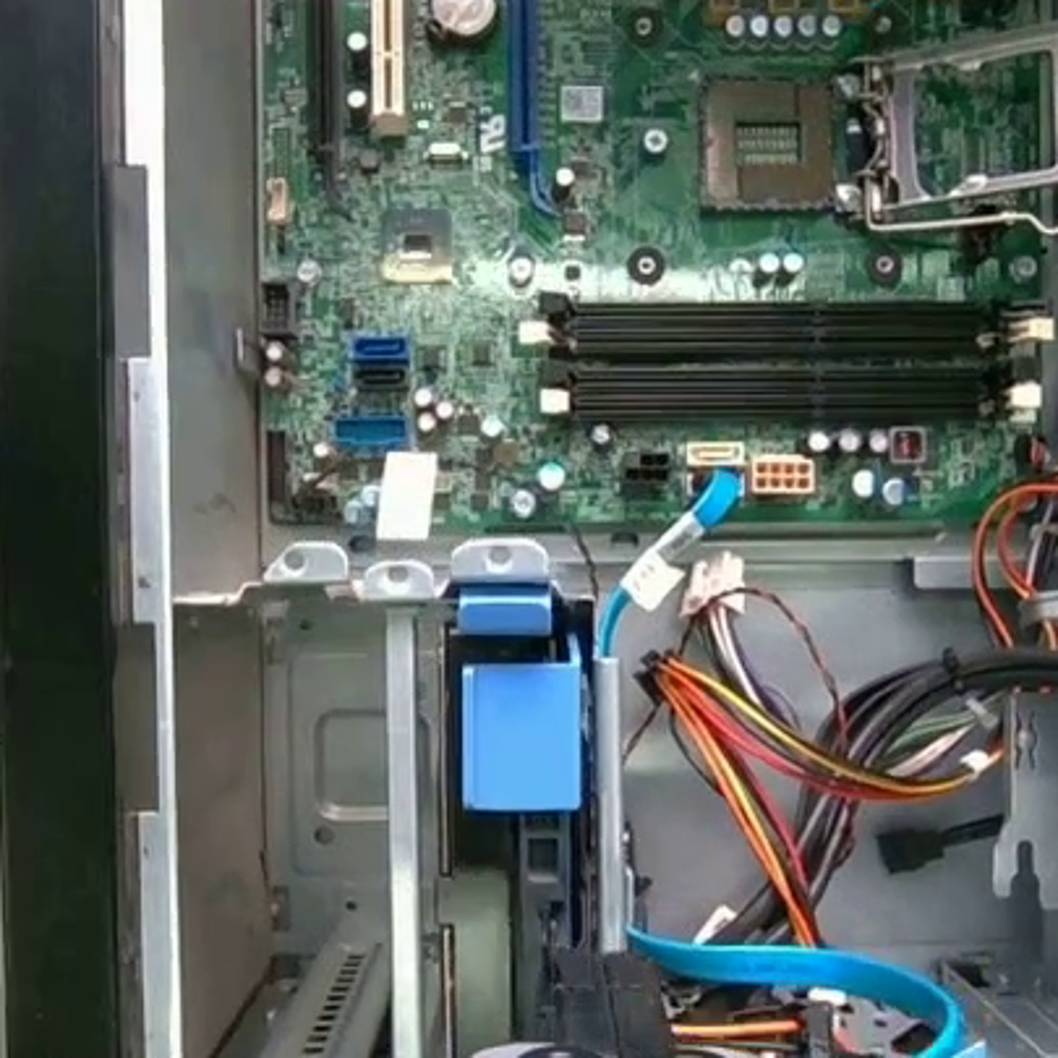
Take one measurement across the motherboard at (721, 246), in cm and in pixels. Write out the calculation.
True span ≈ 24.5 cm
Edge pixels: (262, 246), (1041, 246)
Span in the image = 1041 - 262 = 779 px
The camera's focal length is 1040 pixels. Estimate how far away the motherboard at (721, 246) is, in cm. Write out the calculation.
Depth = focal length × true span / span in the image = 1040 × 24.5 / 779 = 32.7 cm
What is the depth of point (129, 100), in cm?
17.2
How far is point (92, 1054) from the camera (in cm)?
17.0
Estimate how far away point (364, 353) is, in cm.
31.9
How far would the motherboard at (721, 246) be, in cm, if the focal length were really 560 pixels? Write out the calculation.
Depth = focal length × true span / span in the image = 560 × 24.5 / 779 = 17.6 cm
